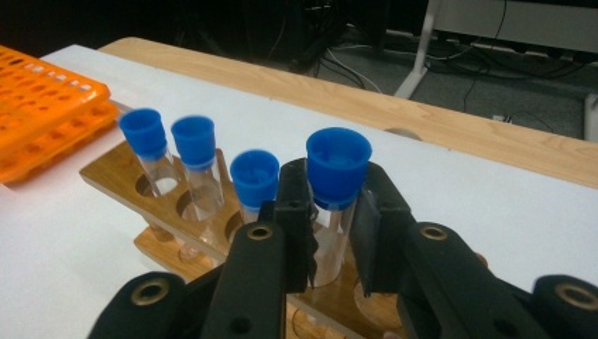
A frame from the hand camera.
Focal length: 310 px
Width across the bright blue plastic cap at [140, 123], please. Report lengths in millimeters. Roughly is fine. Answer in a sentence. The bright blue plastic cap at [140, 123] has a width of 15 mm.
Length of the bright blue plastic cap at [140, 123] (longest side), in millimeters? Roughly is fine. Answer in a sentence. The real-world length of the bright blue plastic cap at [140, 123] comes to approximately 22 mm.
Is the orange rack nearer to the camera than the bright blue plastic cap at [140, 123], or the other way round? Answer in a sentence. Depth-wise, of the bright blue plastic cap at [140, 123] and the orange rack, the nearer is the bright blue plastic cap.
